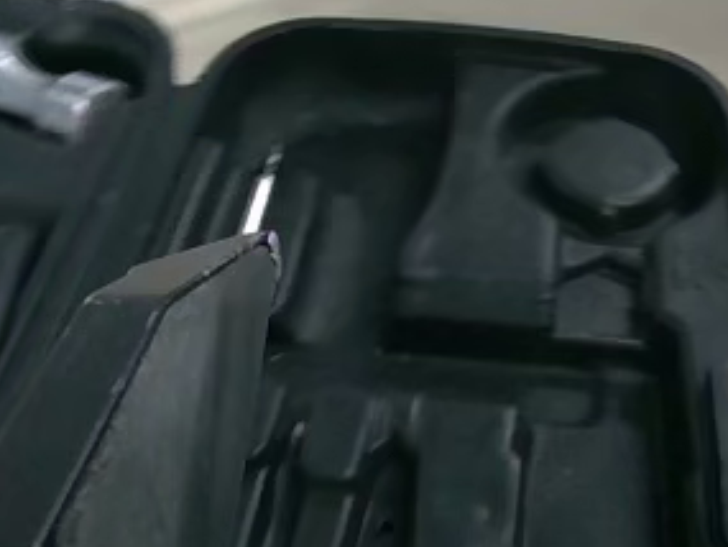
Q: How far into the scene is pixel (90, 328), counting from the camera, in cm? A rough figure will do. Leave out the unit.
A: 8
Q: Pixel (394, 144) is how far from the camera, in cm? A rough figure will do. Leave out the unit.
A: 27
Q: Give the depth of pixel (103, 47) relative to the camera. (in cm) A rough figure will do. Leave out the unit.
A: 28
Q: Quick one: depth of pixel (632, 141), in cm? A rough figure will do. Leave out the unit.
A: 25
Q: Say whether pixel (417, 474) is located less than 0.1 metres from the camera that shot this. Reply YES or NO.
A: NO.
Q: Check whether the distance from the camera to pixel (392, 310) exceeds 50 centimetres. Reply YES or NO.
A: NO.
